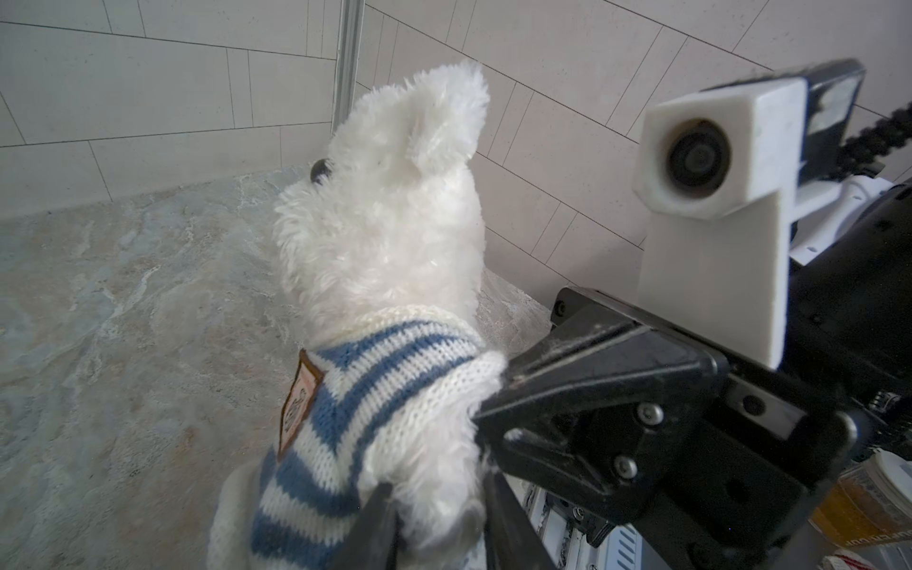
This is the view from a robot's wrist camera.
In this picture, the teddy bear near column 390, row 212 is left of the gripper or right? left
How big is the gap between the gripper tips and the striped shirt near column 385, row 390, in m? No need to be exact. 0.03
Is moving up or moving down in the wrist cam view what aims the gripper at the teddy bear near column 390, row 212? up
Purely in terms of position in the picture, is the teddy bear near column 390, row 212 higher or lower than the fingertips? higher
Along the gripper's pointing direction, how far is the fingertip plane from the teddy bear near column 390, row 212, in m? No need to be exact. 0.06
